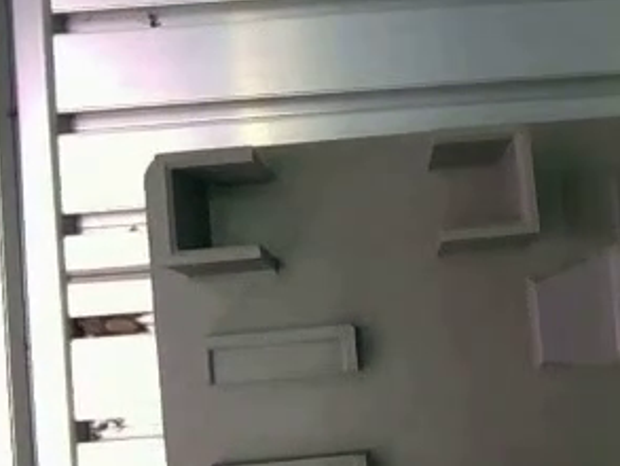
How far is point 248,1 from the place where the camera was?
343 millimetres

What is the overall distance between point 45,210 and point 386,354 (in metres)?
0.143

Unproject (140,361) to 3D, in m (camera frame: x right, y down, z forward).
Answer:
(-0.064, 0.049, 0.326)

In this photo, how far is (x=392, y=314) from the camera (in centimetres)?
31.2

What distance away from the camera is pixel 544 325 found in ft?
0.964

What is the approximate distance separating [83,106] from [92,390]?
0.110m

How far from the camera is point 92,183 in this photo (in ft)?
1.106

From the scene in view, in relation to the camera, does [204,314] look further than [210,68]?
No

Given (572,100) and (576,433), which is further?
(572,100)

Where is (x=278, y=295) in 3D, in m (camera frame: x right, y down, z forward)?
(-0.011, 0.024, 0.317)

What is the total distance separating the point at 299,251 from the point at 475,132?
0.265ft

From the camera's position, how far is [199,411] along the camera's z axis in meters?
0.314

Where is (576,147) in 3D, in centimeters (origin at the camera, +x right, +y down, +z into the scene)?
(10.2, -3.3, 31.6)

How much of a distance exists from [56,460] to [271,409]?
0.086 metres

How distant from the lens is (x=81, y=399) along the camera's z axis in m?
0.327

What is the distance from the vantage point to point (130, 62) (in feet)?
1.126

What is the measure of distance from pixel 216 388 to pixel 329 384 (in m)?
0.042

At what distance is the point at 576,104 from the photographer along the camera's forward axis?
1.068ft

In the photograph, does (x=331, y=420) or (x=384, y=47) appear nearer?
(x=331, y=420)

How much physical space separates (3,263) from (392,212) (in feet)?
0.498

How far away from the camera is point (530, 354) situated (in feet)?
1.007
